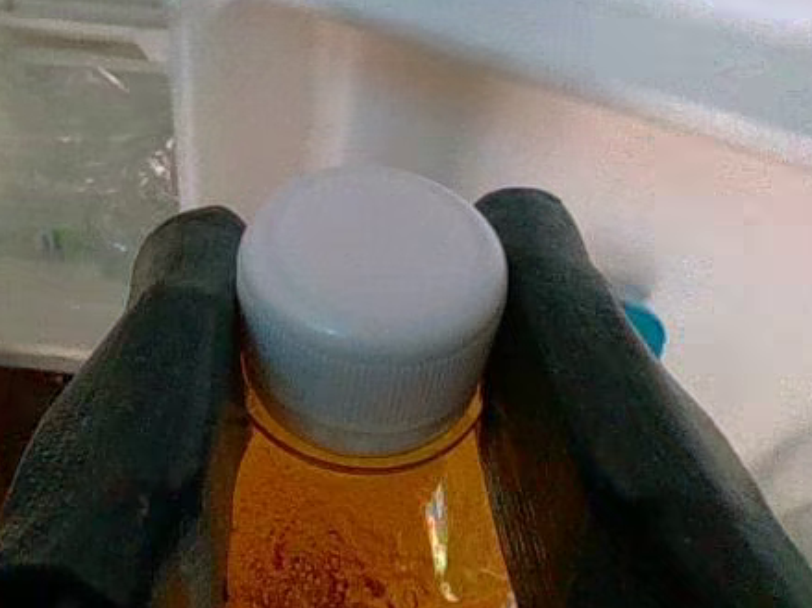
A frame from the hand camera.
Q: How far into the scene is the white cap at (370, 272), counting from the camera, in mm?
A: 76
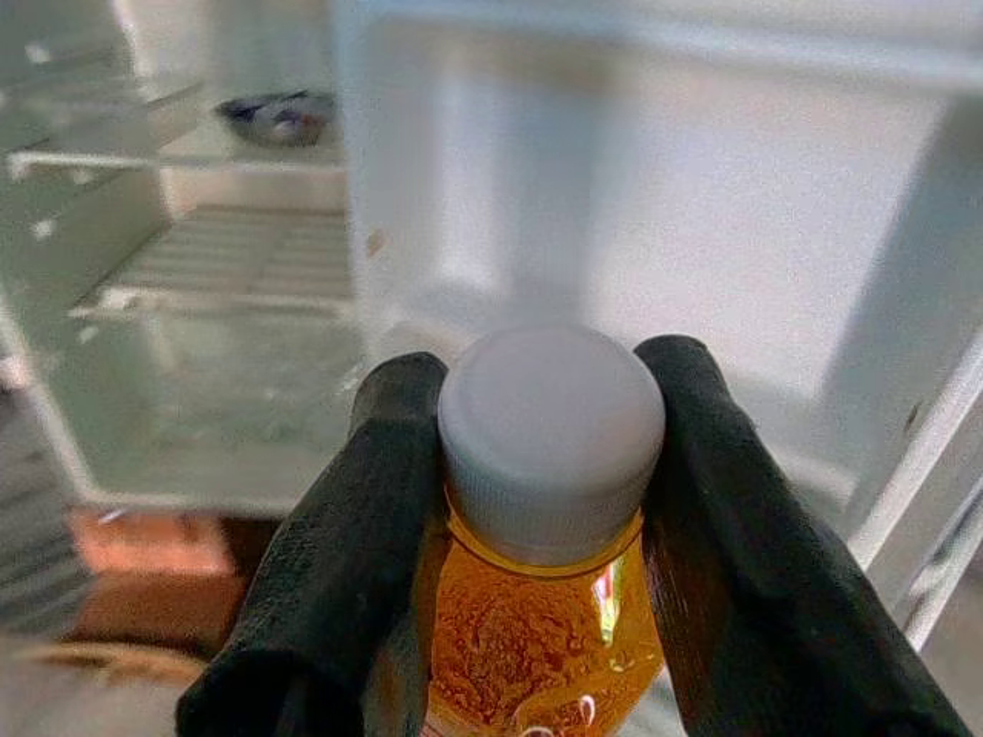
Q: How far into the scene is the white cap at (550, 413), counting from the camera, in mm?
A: 74
